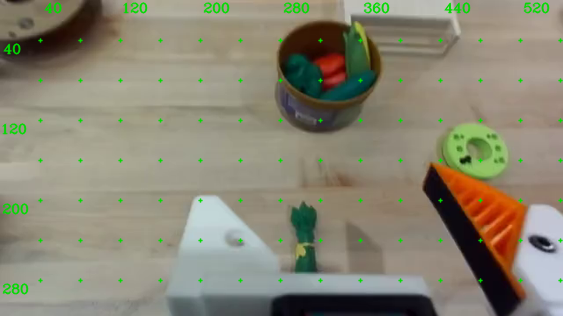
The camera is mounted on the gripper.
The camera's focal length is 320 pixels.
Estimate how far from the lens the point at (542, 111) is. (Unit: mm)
518
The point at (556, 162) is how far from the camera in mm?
485
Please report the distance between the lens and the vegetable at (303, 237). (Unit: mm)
408
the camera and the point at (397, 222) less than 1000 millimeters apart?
Yep.
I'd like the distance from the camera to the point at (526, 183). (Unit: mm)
470
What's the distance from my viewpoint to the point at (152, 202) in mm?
438
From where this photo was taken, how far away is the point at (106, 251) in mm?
412
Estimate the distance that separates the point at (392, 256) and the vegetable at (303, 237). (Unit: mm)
125
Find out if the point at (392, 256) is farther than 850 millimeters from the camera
Nope.
